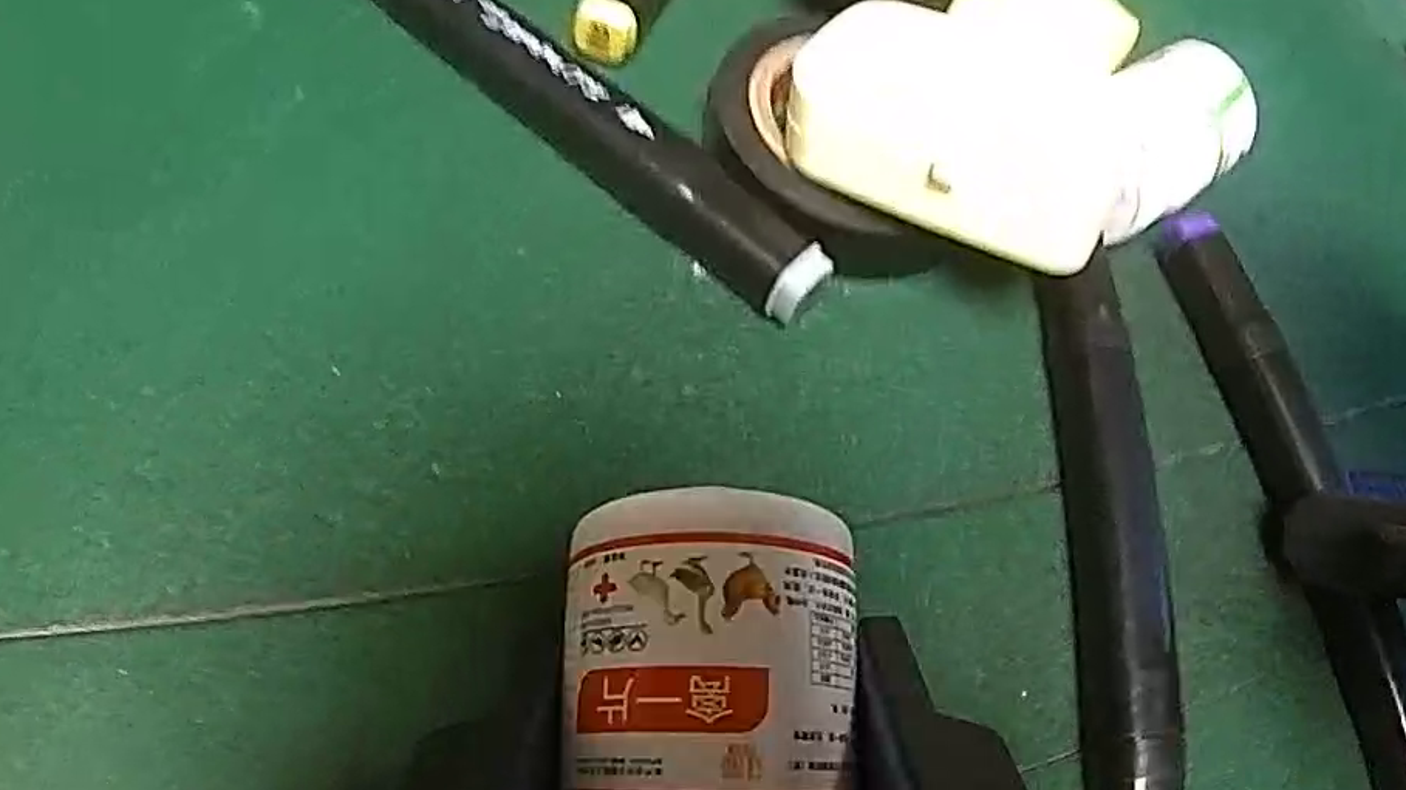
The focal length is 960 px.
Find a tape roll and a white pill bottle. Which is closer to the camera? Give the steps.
Tape roll: pixel (746, 98), depth ≈ 18.1 cm
White pill bottle: pixel (712, 600), depth ≈ 9.6 cm
Compare the depths: 9.6 < 18.1
Answer: white pill bottle
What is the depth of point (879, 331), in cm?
17.8
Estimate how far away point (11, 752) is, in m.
0.114
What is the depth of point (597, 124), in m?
0.174
